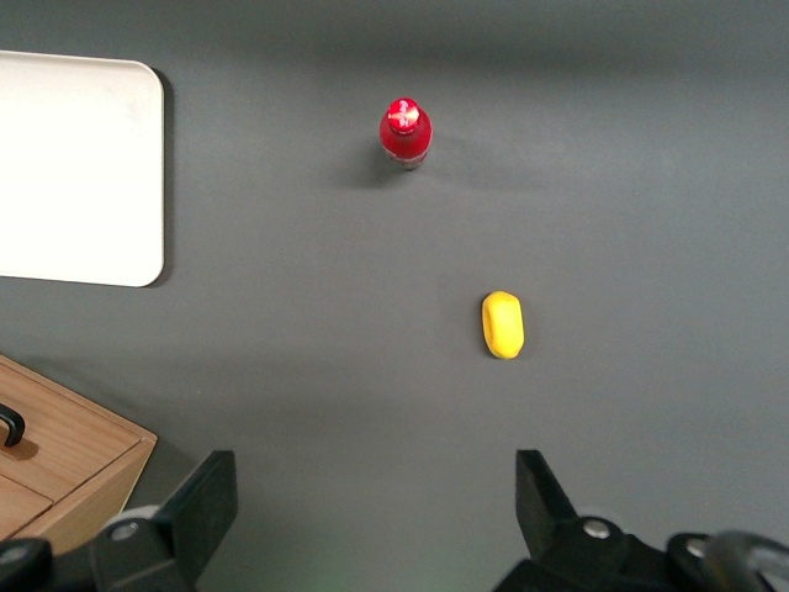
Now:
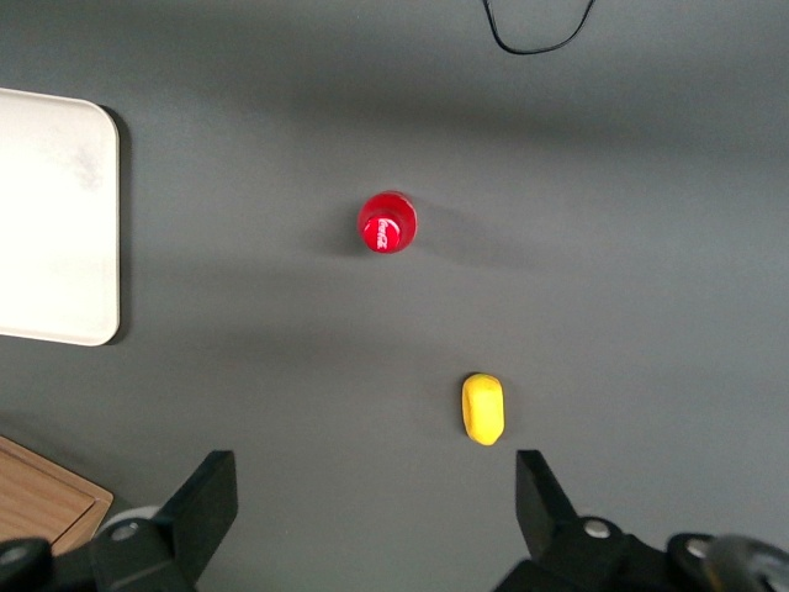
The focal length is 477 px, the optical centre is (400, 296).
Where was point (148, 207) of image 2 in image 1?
[189, 155]
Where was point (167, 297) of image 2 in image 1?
[206, 238]
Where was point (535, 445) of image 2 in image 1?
[556, 364]
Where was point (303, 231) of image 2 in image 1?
[328, 167]
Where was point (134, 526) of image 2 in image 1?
on the gripper
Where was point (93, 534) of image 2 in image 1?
[139, 470]
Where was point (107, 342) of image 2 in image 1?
[152, 283]
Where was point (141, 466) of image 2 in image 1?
[182, 406]
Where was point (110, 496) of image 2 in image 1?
[154, 436]
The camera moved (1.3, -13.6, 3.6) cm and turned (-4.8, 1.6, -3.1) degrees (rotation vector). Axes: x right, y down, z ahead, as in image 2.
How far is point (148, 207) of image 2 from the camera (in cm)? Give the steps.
Match in image 1: (189, 155)
Lens distortion: small
Without the rotation = (189, 155) rotated by (4.8, -1.6, 3.1) degrees = (176, 96)
Shift in y = 96 - 207 = -111 px
Pixels from centre = 96 - 296 = -200 px
Depth = (focal length * move down - pixels from centre * move ahead) / shift = (477 * (-13.6) - (-200) * 3.6) / (-111) = (-6487.2 - (-720)) / (-111) = -5767.2 / (-111) = 52.0 cm
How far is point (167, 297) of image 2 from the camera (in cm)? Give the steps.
Match in image 1: (206, 238)
Lens distortion: small
Without the rotation = (206, 238) rotated by (4.8, -1.6, 3.1) degrees = (192, 185)
Shift in y = 185 - 297 = -112 px
Pixels from centre = 185 - 296 = -111 px
Depth = (focal length * move down - pixels from centre * move ahead) / shift = (477 * (-13.6) - (-111) * 3.6) / (-112) = (-6487.2 - (-399.6)) / (-112) = -6087.6 / (-112) = 54.4 cm
